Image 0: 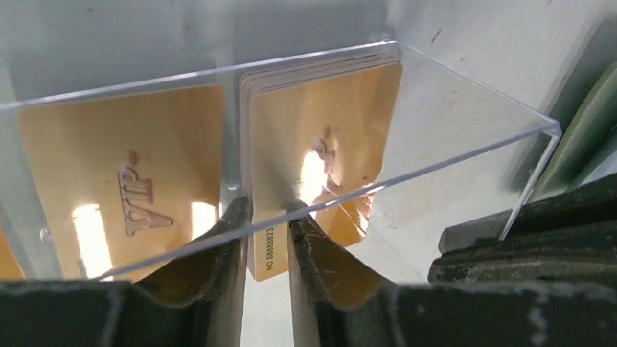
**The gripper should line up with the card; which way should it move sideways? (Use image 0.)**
Left.

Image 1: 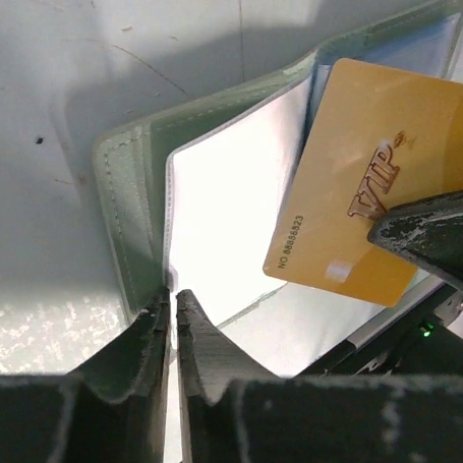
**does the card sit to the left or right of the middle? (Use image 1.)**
Right.

